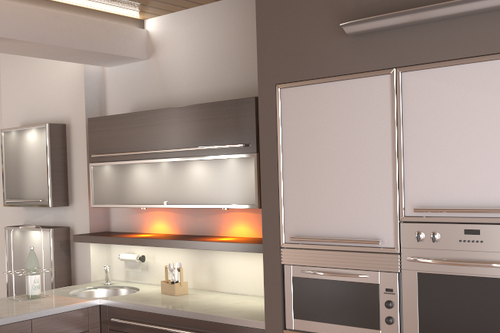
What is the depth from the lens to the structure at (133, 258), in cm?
468.7
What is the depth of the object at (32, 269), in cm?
424.5
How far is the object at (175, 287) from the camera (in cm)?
425.9
